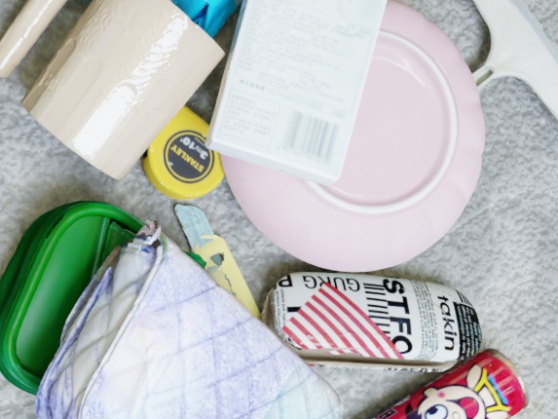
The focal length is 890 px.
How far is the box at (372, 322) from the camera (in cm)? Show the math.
Endpoints: (263, 315), (480, 326)
Actual size ~ 15.8 cm
Apparent size = sqrt((480 - 263)**2 + (326 - 315)**2) = 217 px
Distance from the camera = focal length * actual size / apparent size = 890 * 15.8 / 217 = 64.8 cm
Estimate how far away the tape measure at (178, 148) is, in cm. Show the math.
Endpoints: (208, 124), (153, 185)
Actual size ~ 5.6 cm
Apparent size = sqrt((208 - 153)**2 + (185 - 124)**2) = 82 px
Distance from the camera = focal length * actual size / apparent size = 890 * 5.6 / 82 = 60.8 cm
